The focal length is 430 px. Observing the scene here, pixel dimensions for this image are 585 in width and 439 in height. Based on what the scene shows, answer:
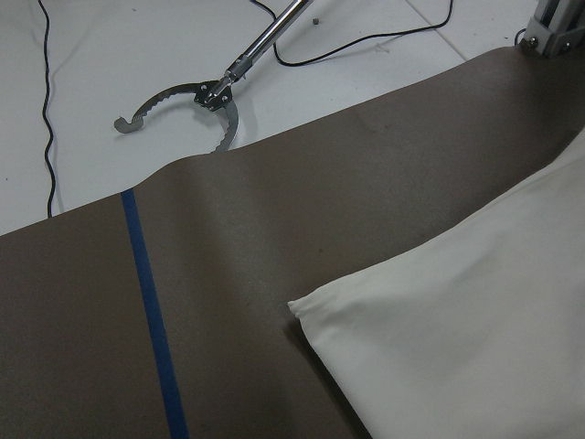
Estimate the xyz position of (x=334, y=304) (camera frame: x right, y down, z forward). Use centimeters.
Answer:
(2.6, 5.1, 26.6)

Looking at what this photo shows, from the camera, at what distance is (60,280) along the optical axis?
30.8 centimetres

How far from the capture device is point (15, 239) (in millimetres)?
331

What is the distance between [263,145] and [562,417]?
10.65 inches

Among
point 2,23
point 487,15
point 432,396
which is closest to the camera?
point 432,396

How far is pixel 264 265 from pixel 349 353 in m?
0.084

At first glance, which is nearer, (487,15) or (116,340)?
(116,340)

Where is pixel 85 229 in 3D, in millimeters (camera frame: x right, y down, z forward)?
(-161, 6, 329)

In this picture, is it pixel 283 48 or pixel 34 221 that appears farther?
pixel 283 48

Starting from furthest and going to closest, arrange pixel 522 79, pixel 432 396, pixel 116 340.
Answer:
pixel 522 79
pixel 116 340
pixel 432 396

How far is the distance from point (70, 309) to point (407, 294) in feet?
0.751

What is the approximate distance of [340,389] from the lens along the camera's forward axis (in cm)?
25.0

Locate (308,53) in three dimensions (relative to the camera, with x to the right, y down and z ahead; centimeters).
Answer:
(2.1, -22.6, 57.1)

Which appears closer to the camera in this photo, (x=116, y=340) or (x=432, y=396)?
(x=432, y=396)

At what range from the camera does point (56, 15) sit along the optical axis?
69.0 centimetres

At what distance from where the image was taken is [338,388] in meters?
0.251

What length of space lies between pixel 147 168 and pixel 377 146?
0.927 feet

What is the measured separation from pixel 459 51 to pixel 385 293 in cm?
40.6

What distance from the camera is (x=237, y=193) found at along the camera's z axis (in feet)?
1.087

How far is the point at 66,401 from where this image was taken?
0.859 feet

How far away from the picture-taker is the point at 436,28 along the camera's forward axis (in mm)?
570

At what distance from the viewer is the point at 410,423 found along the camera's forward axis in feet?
0.770

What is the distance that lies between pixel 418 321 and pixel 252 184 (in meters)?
0.159
